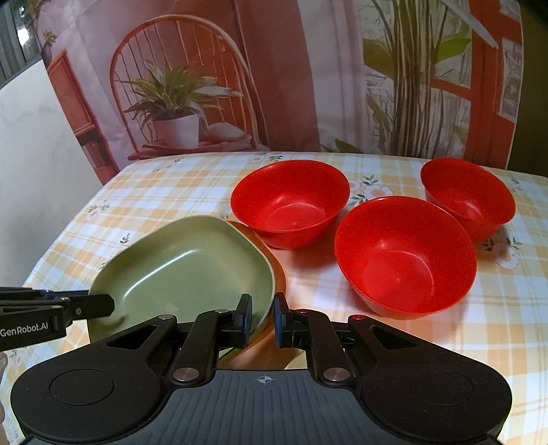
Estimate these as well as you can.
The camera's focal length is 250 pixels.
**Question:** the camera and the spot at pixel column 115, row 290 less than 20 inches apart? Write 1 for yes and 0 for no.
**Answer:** 1

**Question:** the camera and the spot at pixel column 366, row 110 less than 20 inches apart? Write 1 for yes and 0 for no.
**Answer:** 1

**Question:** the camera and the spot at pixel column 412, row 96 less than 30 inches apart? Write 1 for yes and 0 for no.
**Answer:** 1

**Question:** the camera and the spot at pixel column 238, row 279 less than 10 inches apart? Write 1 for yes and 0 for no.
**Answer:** 1

